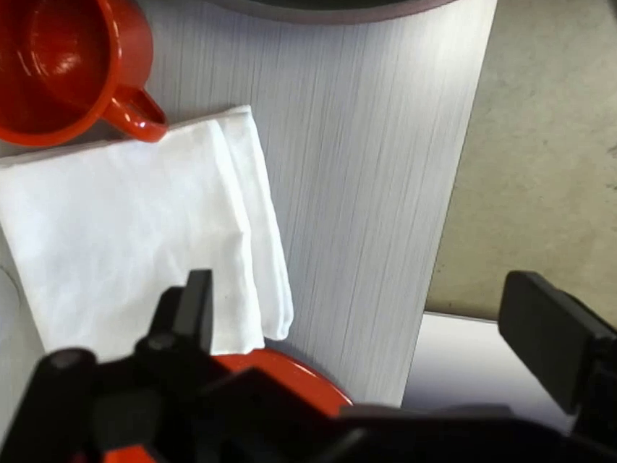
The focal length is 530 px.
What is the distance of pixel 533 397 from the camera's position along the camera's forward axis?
1.324 metres

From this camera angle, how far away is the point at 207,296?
5.38 inches

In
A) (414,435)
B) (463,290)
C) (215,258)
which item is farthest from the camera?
(463,290)

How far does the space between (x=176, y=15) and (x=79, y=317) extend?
19.7cm

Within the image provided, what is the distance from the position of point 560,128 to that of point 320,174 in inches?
43.92

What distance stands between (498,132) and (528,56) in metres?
0.170

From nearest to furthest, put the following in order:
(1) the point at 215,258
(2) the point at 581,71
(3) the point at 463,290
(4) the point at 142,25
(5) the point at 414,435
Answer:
(5) the point at 414,435 < (4) the point at 142,25 < (1) the point at 215,258 < (2) the point at 581,71 < (3) the point at 463,290

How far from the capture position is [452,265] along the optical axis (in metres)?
1.377

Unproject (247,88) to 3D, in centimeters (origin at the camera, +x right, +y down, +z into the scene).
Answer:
(-3.6, -8.4, 30.8)

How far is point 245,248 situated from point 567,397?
0.675ft

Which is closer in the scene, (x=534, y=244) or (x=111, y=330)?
(x=111, y=330)

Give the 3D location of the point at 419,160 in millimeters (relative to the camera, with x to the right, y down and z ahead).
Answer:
(65, -42, 320)

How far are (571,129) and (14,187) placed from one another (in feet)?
4.089

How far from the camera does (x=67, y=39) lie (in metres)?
0.296

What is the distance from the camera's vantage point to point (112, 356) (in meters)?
0.341

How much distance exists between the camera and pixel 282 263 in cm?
32.3

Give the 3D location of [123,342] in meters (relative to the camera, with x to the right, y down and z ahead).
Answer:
(-0.122, 0.073, 0.339)

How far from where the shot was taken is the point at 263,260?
0.320m

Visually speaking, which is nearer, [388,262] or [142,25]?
[142,25]

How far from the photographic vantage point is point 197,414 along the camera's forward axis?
0.095 metres

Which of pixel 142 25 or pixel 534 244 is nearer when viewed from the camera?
pixel 142 25

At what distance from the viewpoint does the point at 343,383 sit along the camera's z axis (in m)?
0.370

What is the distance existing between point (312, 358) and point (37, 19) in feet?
0.890
